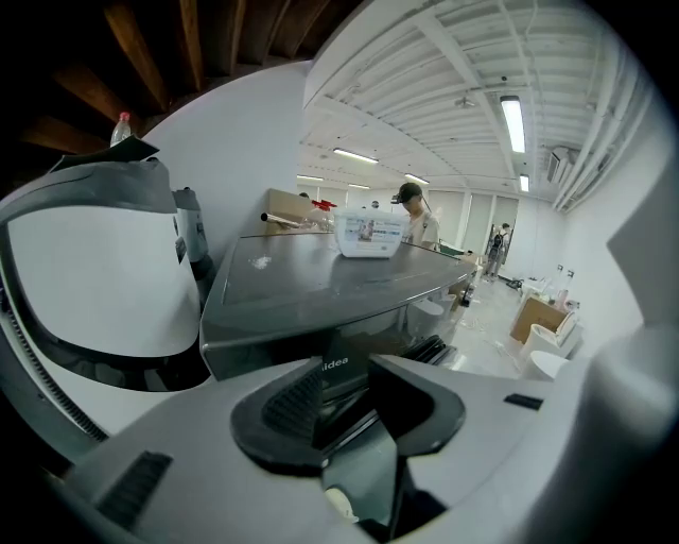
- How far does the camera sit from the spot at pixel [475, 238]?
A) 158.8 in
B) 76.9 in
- A) 158.8 in
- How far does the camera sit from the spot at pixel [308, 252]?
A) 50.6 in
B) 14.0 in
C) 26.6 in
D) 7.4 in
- B) 14.0 in
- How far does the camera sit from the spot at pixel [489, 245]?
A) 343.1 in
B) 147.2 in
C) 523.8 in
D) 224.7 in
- B) 147.2 in
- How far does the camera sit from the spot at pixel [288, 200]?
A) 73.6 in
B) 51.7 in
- B) 51.7 in
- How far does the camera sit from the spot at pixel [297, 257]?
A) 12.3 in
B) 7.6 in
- A) 12.3 in
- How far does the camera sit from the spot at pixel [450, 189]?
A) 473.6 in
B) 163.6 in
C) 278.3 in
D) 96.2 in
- B) 163.6 in
